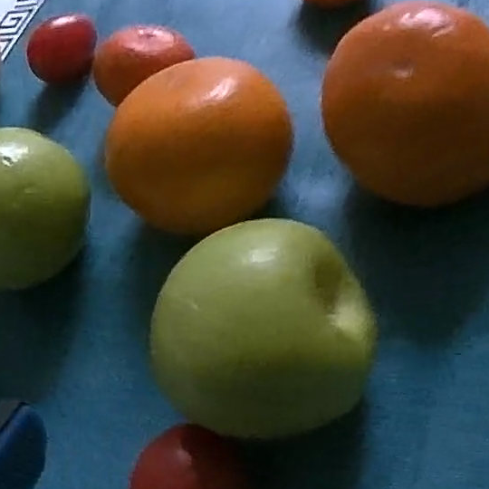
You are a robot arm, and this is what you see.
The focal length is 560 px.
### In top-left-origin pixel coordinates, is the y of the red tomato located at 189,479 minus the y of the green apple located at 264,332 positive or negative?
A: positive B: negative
A

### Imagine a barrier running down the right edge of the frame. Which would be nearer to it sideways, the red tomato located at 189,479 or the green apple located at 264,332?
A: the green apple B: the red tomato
A

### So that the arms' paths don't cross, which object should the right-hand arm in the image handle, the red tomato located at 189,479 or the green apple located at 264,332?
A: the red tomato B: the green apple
B

